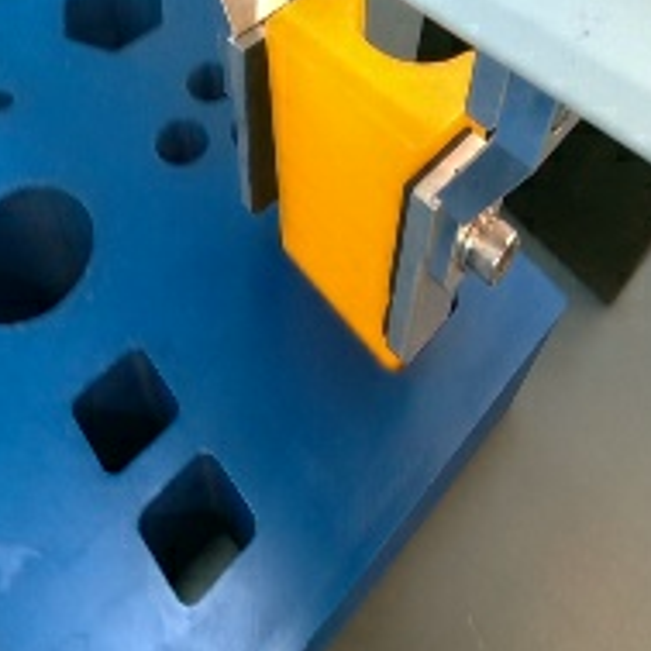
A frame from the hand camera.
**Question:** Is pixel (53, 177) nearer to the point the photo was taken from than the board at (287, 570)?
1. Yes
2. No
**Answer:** 2

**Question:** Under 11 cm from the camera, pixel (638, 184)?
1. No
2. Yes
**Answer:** 1

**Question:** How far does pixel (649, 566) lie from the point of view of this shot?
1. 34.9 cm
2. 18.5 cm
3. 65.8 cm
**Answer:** 2

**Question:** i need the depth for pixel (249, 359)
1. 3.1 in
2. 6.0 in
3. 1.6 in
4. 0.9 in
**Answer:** 2

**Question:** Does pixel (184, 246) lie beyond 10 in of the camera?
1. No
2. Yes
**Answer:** 1

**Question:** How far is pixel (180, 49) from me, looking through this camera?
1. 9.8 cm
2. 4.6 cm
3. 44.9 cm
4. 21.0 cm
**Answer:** 4

